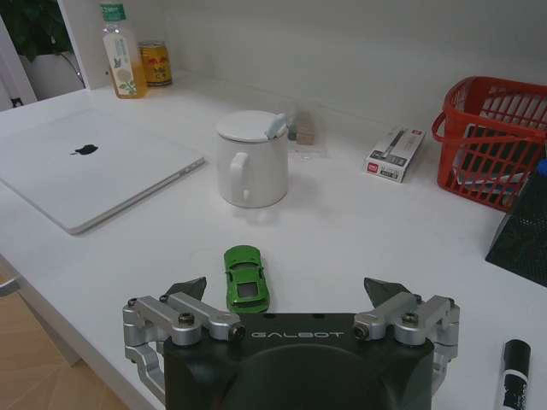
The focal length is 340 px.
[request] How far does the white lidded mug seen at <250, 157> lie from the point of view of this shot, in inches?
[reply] about 14.8 in
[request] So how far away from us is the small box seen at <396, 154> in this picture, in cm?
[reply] about 49.2 cm
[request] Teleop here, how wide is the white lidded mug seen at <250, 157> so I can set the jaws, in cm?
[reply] about 8.7 cm
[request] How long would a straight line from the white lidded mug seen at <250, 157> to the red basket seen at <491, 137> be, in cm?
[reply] about 26.6 cm
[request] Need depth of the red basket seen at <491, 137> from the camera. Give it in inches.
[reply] about 14.4 in
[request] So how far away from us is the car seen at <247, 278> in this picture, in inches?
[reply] about 11.9 in
